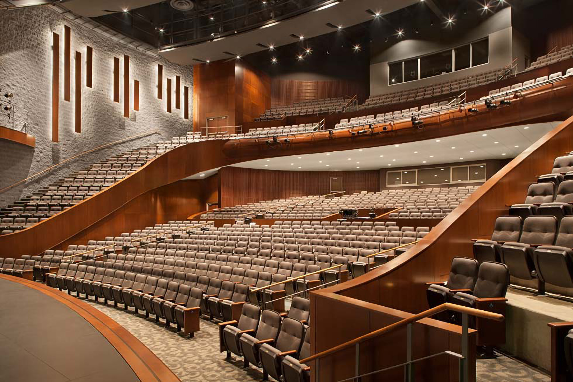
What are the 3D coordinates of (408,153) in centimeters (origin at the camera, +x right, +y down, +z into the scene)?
(371, -114, 1195)

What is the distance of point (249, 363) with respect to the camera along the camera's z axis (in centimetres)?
354

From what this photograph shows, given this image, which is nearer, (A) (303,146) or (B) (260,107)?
(A) (303,146)

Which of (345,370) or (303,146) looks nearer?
(345,370)

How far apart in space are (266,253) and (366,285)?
11.9 feet

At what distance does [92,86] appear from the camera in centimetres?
1205

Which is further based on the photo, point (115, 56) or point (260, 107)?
point (260, 107)

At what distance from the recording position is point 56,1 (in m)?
9.39

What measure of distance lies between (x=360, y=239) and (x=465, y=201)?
2.52 meters

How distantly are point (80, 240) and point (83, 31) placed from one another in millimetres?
6734

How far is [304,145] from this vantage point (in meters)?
12.0

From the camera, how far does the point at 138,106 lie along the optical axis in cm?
1360

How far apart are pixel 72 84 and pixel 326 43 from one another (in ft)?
34.0

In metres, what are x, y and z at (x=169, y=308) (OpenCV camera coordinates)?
(-1.34, 1.35, 4.49)

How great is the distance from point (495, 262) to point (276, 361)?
1.69m

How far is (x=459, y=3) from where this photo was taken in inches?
550

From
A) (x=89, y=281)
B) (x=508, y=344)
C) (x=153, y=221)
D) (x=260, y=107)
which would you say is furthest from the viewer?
(x=260, y=107)

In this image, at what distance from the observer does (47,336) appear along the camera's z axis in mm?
2416

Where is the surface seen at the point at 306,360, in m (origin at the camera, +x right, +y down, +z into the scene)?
(0.11, 0.96, 2.21)

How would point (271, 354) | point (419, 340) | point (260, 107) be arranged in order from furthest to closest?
point (260, 107) > point (271, 354) > point (419, 340)

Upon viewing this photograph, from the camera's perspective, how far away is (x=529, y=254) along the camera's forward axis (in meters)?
2.82

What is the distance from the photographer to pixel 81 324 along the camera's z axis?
107 inches

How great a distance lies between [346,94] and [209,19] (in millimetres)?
6427
